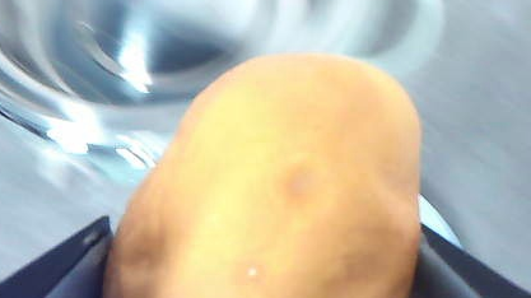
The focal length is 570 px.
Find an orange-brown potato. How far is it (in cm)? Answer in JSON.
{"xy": [266, 246], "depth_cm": 9.0}
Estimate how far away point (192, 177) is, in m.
0.10
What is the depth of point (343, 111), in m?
0.11
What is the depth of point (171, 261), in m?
0.09
